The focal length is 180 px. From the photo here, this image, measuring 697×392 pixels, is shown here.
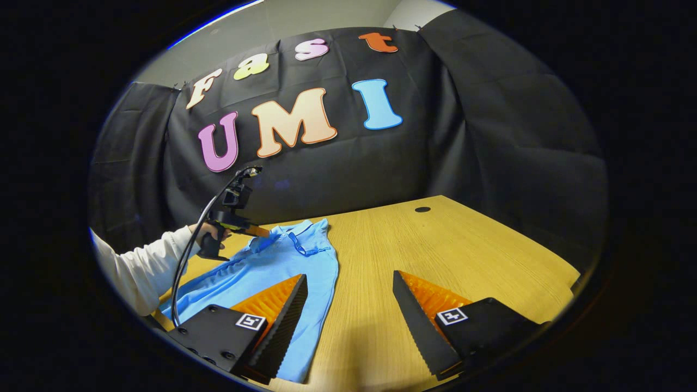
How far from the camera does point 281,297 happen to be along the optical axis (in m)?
0.096

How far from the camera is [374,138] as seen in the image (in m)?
0.660

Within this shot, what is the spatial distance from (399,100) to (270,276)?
83.7 centimetres

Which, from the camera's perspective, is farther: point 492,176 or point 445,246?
point 492,176

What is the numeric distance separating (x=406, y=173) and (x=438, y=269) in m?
0.526

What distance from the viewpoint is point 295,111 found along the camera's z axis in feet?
2.138

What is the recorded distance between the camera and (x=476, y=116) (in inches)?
20.69

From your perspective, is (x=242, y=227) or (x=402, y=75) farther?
(x=402, y=75)

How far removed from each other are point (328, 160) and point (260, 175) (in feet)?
1.037

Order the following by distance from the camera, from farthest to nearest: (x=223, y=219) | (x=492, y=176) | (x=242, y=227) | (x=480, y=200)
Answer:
(x=480, y=200) → (x=492, y=176) → (x=242, y=227) → (x=223, y=219)

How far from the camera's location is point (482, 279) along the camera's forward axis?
0.574 feet

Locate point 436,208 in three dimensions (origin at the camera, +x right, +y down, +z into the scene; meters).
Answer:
(0.291, 0.031, 0.526)

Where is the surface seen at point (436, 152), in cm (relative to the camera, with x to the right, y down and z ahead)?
(38.3, -23.6, 66.5)

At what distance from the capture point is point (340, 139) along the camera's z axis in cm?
66.9

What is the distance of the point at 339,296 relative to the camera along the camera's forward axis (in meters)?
0.231

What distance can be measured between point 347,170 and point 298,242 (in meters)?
0.381

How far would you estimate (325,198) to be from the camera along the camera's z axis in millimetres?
729

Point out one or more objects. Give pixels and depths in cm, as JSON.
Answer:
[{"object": "wooden tabletop", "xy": [435, 256], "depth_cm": 27.8}]
